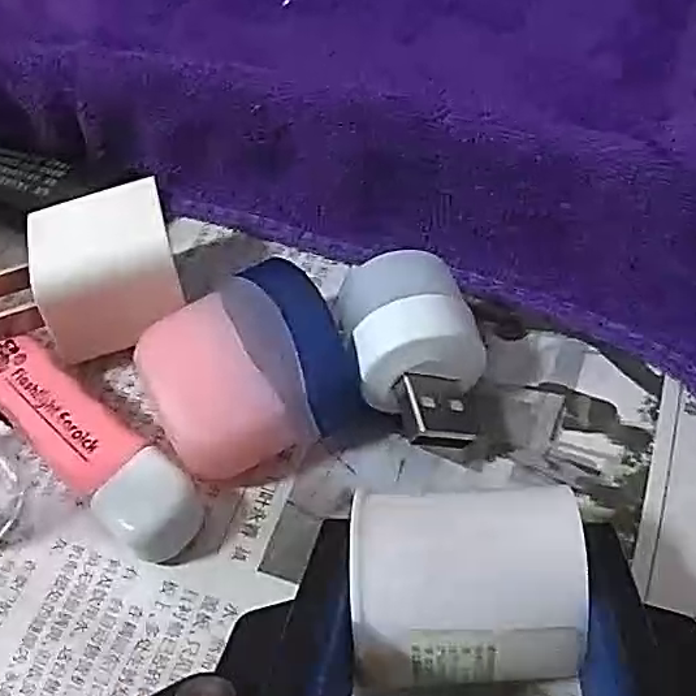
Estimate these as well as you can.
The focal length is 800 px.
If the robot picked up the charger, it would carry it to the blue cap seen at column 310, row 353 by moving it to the right in the frame.
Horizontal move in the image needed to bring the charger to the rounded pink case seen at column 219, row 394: right.
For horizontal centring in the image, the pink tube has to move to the right.
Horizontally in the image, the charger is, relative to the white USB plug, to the left.
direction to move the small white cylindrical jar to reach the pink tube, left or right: left
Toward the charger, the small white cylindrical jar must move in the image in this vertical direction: up.
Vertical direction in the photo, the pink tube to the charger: up.
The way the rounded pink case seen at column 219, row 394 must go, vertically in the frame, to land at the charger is up.
